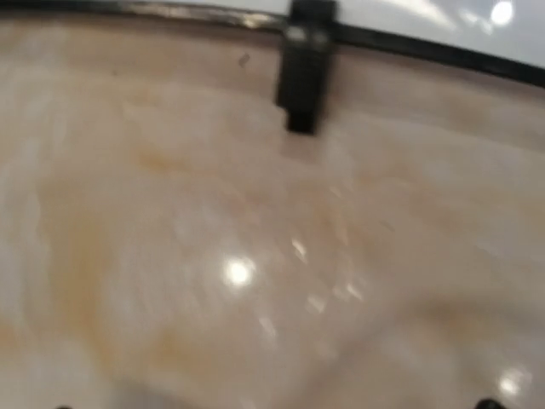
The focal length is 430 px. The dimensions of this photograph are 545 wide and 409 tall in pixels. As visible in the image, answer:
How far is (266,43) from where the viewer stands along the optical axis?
15.0 centimetres

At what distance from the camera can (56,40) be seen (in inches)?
6.01

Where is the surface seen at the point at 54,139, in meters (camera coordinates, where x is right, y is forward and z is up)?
(-0.072, 0.136, 0.022)

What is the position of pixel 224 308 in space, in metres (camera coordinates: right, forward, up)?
(-0.012, 0.116, -0.028)

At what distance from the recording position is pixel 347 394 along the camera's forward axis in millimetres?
108

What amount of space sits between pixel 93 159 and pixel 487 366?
0.439 feet

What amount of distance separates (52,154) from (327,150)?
0.090 m

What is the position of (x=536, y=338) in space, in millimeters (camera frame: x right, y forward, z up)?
(78, 112, -39)

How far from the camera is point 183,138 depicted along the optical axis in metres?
0.135

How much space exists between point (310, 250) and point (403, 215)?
0.099 feet

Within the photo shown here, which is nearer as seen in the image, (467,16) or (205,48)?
(467,16)

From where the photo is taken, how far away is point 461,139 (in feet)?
0.445

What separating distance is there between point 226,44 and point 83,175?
6.7 centimetres

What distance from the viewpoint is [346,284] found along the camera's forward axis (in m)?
0.119

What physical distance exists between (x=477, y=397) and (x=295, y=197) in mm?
77

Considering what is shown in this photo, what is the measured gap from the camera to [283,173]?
0.131 m

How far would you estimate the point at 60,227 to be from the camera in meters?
0.125

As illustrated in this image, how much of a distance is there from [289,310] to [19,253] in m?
0.083

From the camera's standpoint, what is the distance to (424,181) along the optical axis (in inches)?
5.11
